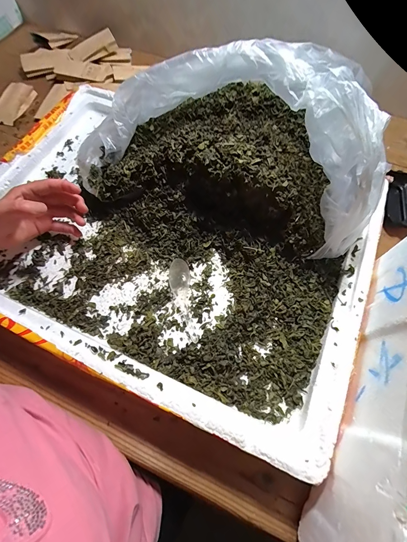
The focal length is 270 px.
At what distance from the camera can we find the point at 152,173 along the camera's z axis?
0.393m

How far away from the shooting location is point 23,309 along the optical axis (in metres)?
0.350

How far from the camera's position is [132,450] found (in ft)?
1.091

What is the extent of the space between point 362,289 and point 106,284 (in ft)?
1.155

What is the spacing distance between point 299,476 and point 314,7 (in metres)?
0.722

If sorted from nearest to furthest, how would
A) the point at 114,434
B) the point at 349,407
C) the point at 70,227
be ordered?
the point at 349,407 < the point at 114,434 < the point at 70,227

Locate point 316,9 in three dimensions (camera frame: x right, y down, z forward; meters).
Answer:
(0.205, -0.476, 0.484)

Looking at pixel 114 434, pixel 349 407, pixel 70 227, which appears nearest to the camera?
pixel 349 407

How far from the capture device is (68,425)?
295 mm

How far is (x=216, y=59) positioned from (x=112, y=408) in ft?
1.512

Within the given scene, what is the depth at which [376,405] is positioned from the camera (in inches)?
10.23

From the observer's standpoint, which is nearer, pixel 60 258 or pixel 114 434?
pixel 114 434

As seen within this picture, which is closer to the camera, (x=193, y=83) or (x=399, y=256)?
(x=399, y=256)

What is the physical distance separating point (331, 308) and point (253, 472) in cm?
22.4

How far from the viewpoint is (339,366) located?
1.044 ft

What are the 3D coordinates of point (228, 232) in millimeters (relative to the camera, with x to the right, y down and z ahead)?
(37, -56, 392)

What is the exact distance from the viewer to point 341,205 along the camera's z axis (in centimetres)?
33.2

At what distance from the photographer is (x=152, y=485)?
33.9 centimetres

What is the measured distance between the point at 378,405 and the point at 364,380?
41 millimetres

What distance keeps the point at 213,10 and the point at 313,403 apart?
30.81 inches

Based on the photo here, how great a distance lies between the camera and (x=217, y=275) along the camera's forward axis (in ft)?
1.296

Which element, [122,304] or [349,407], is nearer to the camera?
[349,407]

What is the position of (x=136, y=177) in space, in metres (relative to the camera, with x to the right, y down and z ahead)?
(-0.099, -0.139, 0.394)
